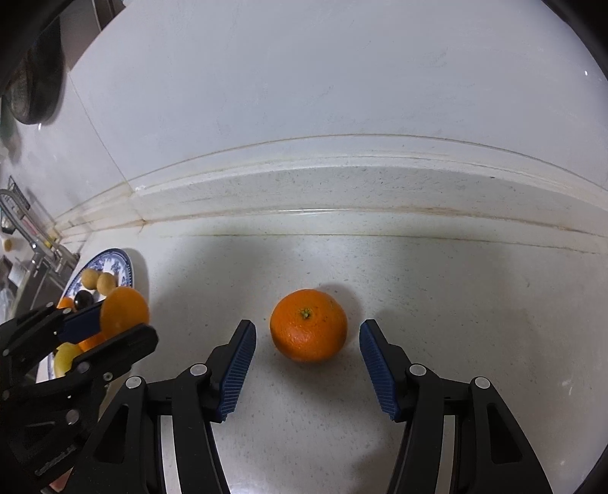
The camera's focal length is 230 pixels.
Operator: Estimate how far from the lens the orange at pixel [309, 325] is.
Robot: 10.9 cm.
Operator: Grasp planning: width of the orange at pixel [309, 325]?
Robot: 4.0 cm.
